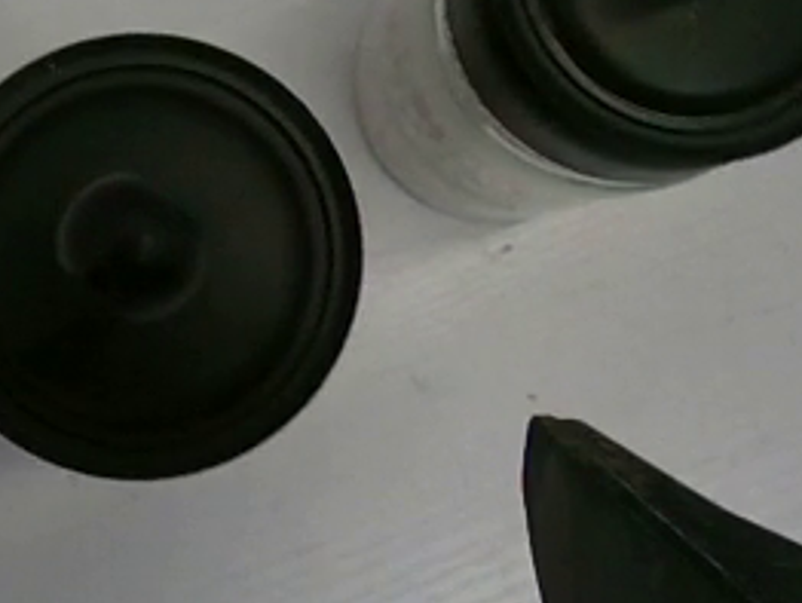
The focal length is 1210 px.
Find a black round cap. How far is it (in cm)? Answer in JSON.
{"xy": [139, 237], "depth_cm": 12.8}
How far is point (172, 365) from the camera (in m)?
0.17
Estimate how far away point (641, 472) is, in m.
0.12
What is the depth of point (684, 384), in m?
0.28
